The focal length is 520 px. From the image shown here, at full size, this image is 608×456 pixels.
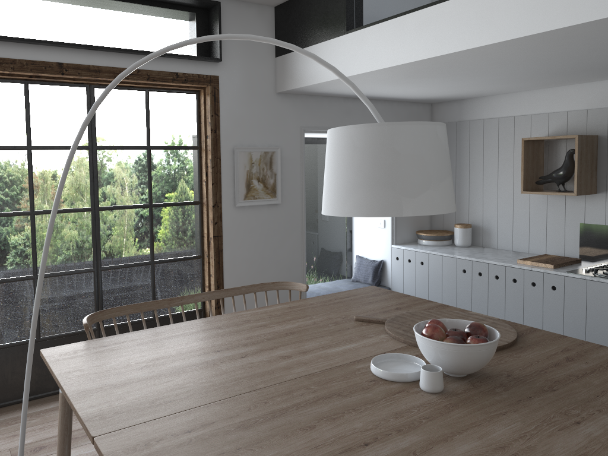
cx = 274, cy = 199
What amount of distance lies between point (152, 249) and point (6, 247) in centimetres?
99

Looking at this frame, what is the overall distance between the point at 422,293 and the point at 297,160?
1.71 m

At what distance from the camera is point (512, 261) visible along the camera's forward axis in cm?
420

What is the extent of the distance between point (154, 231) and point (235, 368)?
2054 millimetres

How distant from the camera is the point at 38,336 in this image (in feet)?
11.7

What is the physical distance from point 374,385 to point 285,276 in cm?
257

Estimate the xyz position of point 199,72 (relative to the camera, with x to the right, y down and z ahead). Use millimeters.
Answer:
(-560, -962, 3951)

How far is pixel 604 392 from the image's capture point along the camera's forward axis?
1821 millimetres

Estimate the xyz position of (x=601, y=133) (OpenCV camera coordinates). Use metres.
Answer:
(2.51, -0.51, 4.02)

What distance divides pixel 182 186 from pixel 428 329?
99.3 inches

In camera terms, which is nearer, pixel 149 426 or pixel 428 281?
pixel 149 426

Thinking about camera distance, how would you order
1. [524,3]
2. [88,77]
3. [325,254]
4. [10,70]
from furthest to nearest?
1. [325,254]
2. [88,77]
3. [10,70]
4. [524,3]

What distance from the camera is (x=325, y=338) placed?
2448mm

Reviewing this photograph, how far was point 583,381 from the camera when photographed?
1.92m

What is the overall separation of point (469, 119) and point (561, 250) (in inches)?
57.3

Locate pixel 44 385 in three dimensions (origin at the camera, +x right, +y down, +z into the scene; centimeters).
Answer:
(-156, 127, 359)

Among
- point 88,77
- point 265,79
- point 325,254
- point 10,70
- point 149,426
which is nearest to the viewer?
point 149,426

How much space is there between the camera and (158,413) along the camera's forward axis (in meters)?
1.73

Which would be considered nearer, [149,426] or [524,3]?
[149,426]

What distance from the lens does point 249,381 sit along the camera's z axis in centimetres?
198

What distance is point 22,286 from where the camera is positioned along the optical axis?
137 inches

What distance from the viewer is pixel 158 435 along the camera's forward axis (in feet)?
5.22
